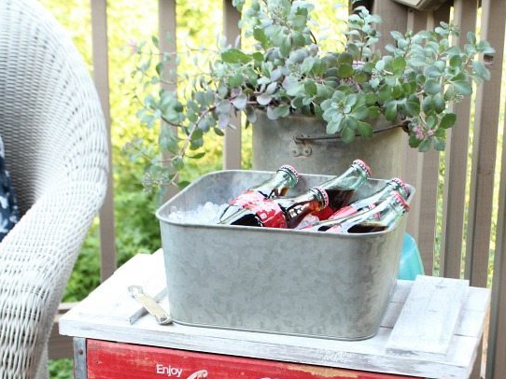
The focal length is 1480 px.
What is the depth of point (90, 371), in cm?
200.4
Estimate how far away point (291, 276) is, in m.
1.90
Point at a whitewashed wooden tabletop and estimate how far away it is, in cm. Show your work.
Location: (399, 343)
Opposite edges: (63, 316), (481, 335)
Size in pixels = √((481 − 63)² + (335 − 316)²) = 418 px
True size ≈ 55.6 cm
Depth = focal length × true size ÷ size in pixels = 1480 × 55.6 ÷ 418 = 196.9 cm
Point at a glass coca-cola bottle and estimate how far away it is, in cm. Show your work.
Location: (359, 204)
Opposite edges: (306, 229), (405, 184)
Size in pixels = √((405 − 306)² + (229 − 184)²) = 109 px
True size ≈ 14.7 cm
Depth = focal length × true size ÷ size in pixels = 1480 × 14.7 ÷ 109 = 199.6 cm
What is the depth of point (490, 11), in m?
2.49
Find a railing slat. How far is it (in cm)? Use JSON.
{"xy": [486, 141], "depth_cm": 257.6}
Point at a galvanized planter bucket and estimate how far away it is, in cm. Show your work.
Location: (274, 269)
Opposite edges: (162, 246), (390, 291)
Size in pixels = √((390 − 162)² + (291 − 246)²) = 232 px
True size ≈ 30.1 cm
Depth = focal length × true size ÷ size in pixels = 1480 × 30.1 ÷ 232 = 192.0 cm
